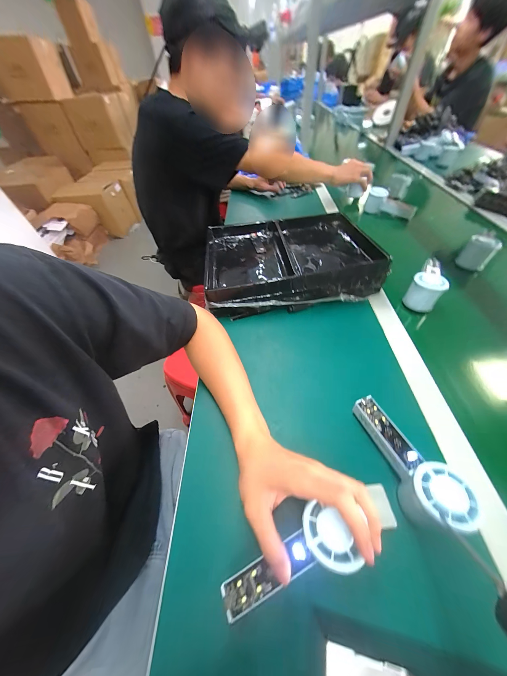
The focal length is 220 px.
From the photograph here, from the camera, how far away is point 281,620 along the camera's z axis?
0.724 ft

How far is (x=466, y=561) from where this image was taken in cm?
21.1

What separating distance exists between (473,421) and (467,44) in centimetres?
190.2

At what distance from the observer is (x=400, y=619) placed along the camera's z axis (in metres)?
0.200

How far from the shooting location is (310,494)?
0.208 metres

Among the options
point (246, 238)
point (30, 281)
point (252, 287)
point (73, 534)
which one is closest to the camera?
point (30, 281)

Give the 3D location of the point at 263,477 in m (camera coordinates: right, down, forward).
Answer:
(0.010, 0.144, 0.230)

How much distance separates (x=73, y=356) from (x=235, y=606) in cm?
27.6

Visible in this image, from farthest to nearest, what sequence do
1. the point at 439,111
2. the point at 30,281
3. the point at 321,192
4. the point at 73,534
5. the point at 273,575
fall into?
the point at 439,111 → the point at 321,192 → the point at 73,534 → the point at 273,575 → the point at 30,281

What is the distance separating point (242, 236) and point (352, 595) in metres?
0.674

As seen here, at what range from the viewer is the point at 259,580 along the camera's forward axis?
0.208 m

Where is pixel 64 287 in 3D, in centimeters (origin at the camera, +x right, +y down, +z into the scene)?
(-17.4, -4.7, 20.5)

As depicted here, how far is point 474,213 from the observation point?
70.8cm

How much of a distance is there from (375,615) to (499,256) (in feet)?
2.604

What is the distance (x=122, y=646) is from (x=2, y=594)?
0.295m

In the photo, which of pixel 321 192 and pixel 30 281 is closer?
pixel 30 281

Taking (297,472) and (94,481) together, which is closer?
(297,472)

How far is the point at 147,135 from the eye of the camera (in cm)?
65.2

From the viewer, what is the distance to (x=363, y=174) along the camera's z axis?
741mm

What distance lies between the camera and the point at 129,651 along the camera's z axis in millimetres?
322

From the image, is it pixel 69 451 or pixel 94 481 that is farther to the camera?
pixel 94 481

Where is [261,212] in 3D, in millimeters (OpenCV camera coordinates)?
(31, -494, 876)

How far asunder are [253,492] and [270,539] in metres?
0.041
